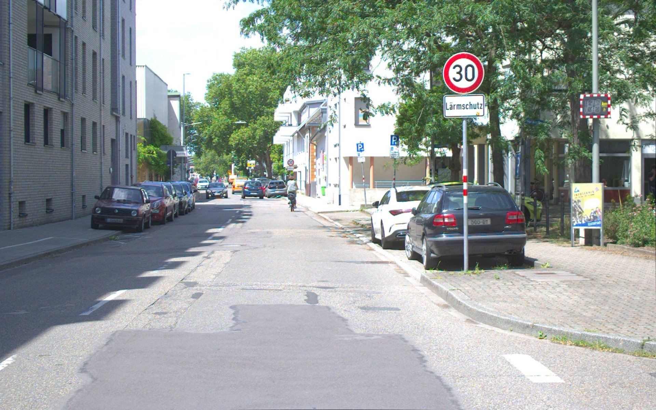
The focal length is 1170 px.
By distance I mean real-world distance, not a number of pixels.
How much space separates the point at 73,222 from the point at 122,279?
20.8 m

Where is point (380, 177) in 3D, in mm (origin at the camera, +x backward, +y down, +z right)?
(-65010, -1316, 3036)

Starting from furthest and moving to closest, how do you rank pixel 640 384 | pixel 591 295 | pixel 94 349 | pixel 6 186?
pixel 6 186 > pixel 591 295 > pixel 94 349 > pixel 640 384

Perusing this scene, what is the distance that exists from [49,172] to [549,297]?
25174 millimetres

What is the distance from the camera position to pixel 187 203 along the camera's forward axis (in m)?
45.4

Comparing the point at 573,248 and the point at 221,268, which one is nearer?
the point at 221,268

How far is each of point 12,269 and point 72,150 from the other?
63.3ft

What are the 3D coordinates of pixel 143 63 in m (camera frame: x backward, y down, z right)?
(-63.75, -7.41, -9.93)

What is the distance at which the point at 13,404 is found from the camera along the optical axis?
819 cm

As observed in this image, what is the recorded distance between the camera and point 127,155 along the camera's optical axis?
5656cm

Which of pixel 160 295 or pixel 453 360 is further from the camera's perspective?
pixel 160 295

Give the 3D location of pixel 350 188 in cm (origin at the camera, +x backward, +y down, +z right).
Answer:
(-6538, -71, 137)

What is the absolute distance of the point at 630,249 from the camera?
2219 centimetres

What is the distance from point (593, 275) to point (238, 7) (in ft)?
72.6

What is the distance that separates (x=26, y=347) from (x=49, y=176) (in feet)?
87.0

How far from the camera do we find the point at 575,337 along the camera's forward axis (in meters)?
11.1

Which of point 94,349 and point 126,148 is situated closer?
point 94,349

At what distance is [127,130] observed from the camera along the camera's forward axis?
5651cm

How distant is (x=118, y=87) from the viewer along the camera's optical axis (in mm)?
51952

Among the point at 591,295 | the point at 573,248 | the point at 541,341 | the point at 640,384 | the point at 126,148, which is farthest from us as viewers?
the point at 126,148

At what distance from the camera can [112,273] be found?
19.5 m

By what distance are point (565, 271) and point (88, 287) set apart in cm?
713

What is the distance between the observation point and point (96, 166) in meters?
45.0
